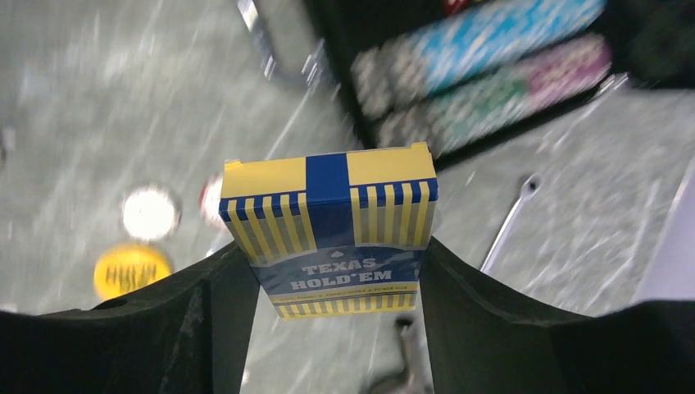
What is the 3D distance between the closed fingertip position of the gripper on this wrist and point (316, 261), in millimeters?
23

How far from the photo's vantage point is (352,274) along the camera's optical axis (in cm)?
13.7

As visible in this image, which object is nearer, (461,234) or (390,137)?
(390,137)

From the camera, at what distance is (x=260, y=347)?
1.000 feet

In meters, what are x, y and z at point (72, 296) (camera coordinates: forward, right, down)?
(0.254, -0.203, 0.073)

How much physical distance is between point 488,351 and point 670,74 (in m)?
0.288

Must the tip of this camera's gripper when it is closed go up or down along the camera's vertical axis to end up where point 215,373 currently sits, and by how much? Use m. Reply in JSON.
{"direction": "down", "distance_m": 0.029}

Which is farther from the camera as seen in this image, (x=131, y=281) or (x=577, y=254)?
(x=577, y=254)

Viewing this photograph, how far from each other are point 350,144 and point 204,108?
0.106 metres

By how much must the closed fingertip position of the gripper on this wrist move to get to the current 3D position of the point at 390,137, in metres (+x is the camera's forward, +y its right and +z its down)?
(0.086, 0.030, -0.057)

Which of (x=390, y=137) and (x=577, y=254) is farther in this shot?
(x=577, y=254)

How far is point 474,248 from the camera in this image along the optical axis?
332 millimetres

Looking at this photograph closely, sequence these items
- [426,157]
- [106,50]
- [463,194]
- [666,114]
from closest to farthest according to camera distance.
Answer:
[426,157], [106,50], [463,194], [666,114]

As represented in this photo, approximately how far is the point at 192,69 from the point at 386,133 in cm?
13.5

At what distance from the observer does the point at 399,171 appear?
0.109 m

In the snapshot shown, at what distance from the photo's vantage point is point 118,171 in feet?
0.783

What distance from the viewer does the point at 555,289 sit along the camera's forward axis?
0.375 meters

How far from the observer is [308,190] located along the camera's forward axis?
10.7 centimetres

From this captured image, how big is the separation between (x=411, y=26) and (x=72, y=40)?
211 mm

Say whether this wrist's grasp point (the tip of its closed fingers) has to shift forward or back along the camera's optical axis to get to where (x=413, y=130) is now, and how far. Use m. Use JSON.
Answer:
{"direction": "forward", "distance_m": 0.089}

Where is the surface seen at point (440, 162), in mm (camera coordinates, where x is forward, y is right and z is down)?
(259, 63, -24)

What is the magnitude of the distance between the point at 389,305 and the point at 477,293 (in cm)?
8.7

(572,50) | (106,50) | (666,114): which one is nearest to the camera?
(106,50)

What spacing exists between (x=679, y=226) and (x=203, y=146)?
51.1cm

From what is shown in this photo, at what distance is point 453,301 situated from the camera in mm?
91

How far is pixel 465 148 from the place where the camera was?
26.2cm

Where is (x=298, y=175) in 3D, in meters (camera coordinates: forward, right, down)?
(0.111, -0.017, -0.006)
